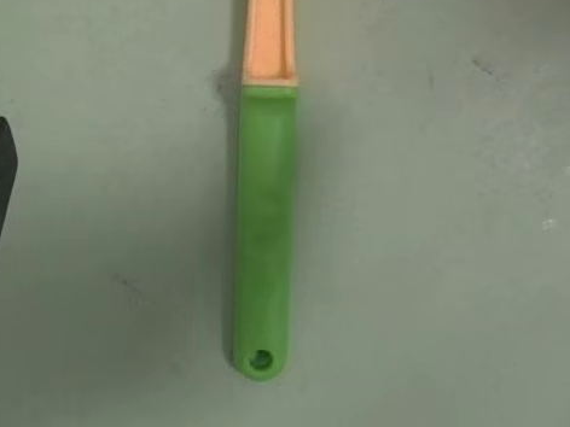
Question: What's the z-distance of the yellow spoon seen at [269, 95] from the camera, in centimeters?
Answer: Measured from the camera, the yellow spoon seen at [269, 95] is 19.0 cm away.

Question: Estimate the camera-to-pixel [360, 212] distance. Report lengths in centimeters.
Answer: Measured from the camera, pixel [360, 212] is 21.0 cm away.

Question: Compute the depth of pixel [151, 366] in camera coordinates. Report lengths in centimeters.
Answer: The range from the camera to pixel [151, 366] is 21.0 cm.

